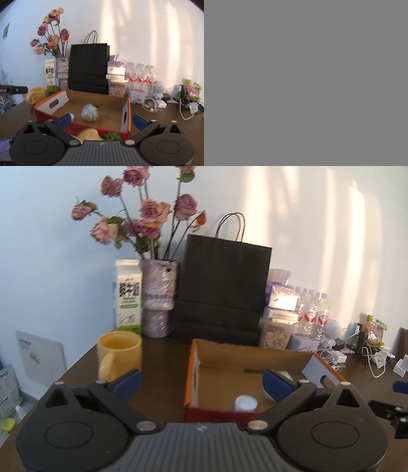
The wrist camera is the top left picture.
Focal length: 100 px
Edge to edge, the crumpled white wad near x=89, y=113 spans 0.065m.
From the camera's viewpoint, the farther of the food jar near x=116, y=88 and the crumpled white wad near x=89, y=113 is the food jar.
